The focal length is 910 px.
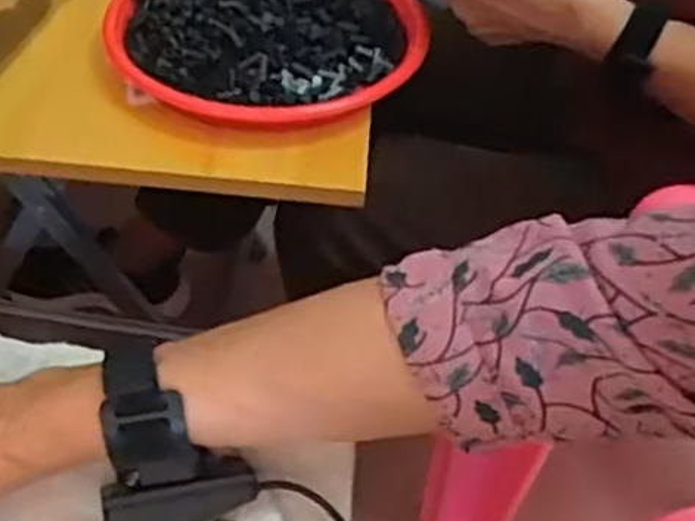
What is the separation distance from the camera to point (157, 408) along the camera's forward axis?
370 millimetres

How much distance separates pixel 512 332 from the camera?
35.8 centimetres

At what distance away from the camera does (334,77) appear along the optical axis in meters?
0.664

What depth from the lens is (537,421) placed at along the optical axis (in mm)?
378

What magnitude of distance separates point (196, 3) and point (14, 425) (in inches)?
15.78

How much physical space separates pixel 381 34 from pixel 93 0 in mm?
254

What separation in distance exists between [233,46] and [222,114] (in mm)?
68

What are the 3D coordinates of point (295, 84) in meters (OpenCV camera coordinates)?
(-0.038, -0.125, 0.650)

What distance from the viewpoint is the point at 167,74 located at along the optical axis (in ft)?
2.112

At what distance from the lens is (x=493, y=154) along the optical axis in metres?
0.757

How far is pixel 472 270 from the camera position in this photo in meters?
0.367

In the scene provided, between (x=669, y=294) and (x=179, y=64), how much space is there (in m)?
0.427

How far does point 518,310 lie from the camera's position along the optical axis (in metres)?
0.355

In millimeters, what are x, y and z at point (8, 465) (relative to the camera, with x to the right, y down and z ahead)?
(-142, 86, 370)

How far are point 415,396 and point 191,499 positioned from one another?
11.5 centimetres

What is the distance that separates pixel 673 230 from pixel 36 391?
26.6 centimetres

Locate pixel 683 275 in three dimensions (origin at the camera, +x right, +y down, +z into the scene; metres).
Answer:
(0.110, 0.005, 0.313)

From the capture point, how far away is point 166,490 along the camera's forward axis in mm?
398
